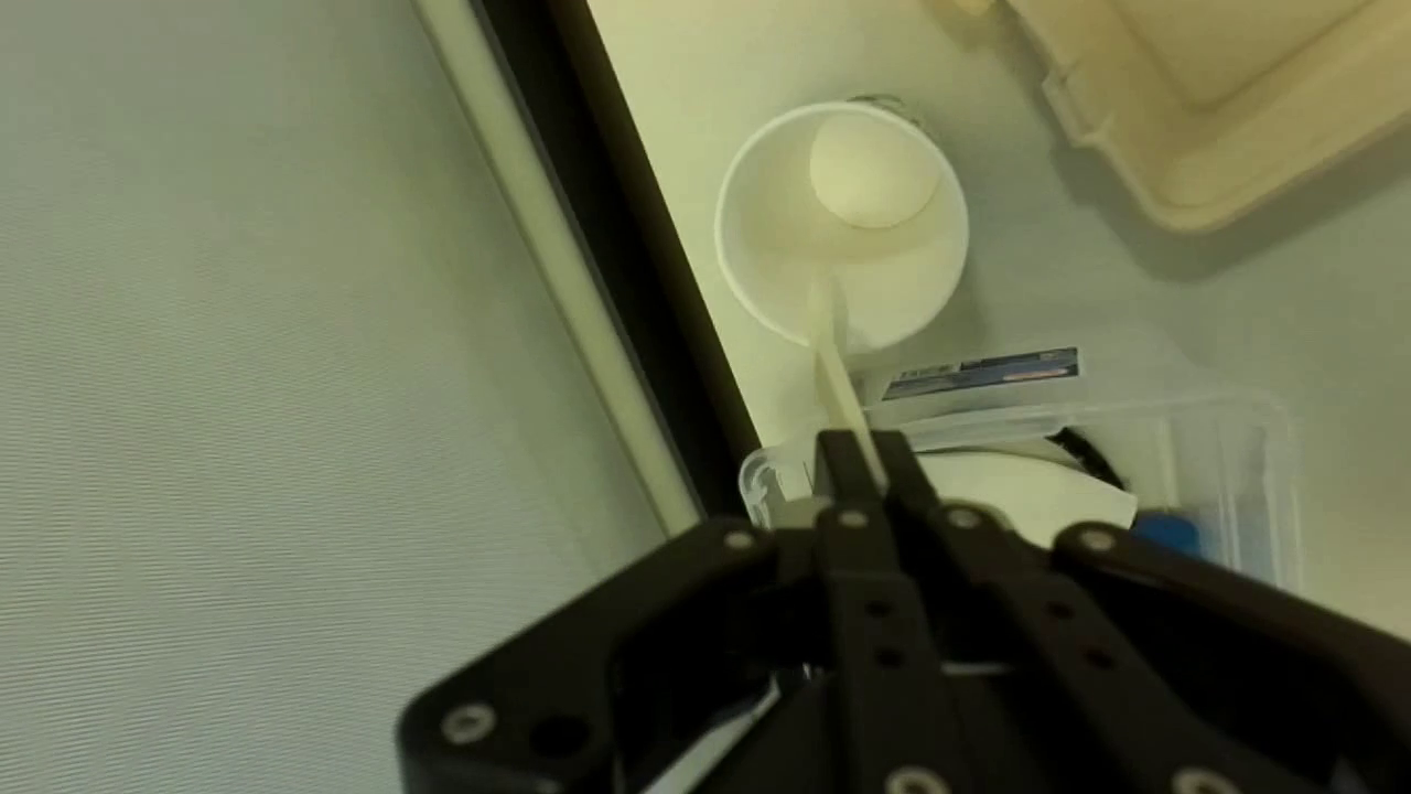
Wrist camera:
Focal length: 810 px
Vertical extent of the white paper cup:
112 millimeters
